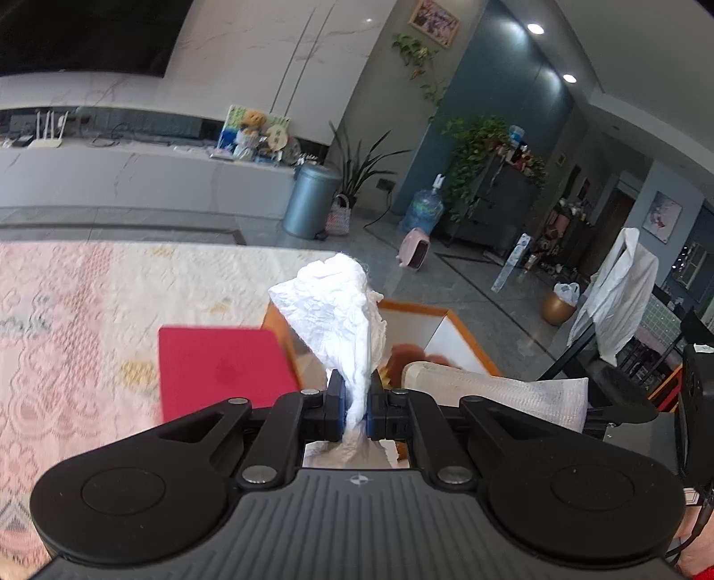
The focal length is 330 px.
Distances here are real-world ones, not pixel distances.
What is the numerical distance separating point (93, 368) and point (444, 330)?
52.4 centimetres

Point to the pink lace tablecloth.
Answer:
[66, 312]

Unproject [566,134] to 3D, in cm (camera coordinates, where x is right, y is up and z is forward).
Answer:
(265.7, 211.4, 329.3)

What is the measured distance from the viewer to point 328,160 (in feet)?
6.998

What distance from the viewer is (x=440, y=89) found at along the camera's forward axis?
2173 millimetres

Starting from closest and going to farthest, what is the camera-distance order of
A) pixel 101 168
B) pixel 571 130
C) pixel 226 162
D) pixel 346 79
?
pixel 101 168
pixel 226 162
pixel 346 79
pixel 571 130

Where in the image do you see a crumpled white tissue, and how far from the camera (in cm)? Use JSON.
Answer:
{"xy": [337, 312], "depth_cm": 14.0}

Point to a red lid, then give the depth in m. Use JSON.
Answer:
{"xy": [219, 366], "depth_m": 0.255}

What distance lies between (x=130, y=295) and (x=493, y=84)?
3.108 m

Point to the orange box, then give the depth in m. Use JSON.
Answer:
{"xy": [463, 329], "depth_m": 0.515}

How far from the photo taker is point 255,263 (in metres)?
0.638

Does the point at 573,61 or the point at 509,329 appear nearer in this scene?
the point at 509,329

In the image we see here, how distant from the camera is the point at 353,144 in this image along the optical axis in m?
2.154

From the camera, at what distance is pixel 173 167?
1407mm

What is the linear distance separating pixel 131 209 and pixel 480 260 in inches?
113.21

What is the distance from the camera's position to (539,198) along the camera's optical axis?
359.3 centimetres

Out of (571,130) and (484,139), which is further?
(571,130)

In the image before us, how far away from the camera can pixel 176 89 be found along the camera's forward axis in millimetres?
1328

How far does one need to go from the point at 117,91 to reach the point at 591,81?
4.496 meters

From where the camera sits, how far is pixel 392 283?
1826mm

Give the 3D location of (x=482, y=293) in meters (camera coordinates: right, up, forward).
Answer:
(0.891, 0.041, 2.311)
